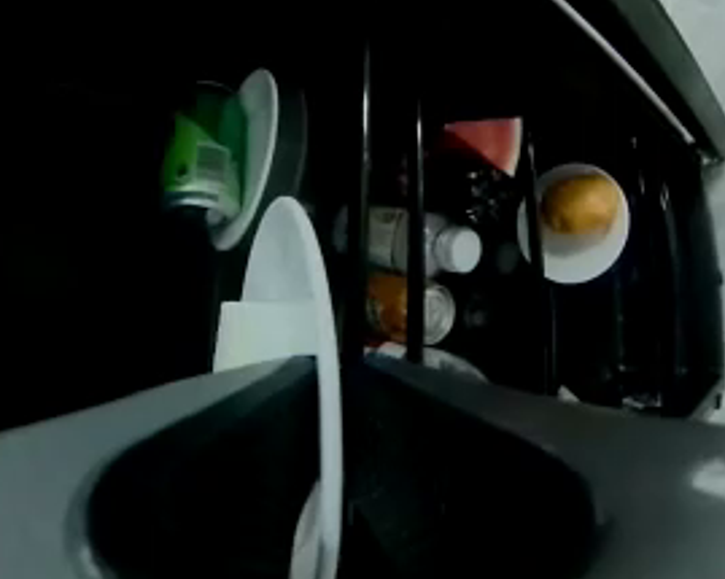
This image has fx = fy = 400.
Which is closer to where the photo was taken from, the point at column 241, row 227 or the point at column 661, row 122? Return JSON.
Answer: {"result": "point at column 241, row 227"}
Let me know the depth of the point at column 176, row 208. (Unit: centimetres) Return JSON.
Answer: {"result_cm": 27.1}
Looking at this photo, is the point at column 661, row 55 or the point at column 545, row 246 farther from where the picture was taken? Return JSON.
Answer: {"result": "point at column 545, row 246"}
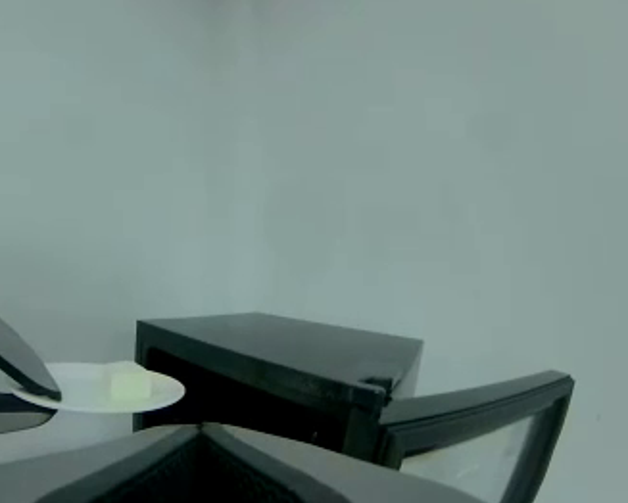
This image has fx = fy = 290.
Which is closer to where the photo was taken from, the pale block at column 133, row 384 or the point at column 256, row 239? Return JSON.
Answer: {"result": "pale block at column 133, row 384"}
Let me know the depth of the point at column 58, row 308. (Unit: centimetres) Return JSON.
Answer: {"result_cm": 46.1}
